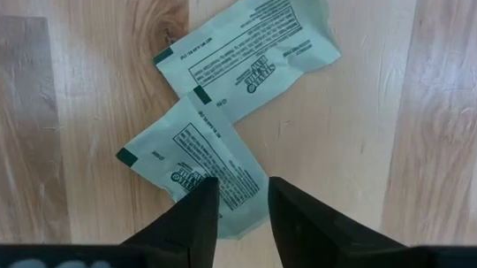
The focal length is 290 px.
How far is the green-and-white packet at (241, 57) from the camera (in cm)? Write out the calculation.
Physical size ≈ 5.9 cm
Edges: (179, 96), (327, 5)
Apparent size = √((327 - 179)² + (96 - 5)²) = 174 px
Distance = focal length × physical size / apparent size = 290 × 5.9 / 174 = 9.8 cm
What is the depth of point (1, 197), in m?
0.091
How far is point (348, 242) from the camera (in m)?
0.060
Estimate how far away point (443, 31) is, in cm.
10.9
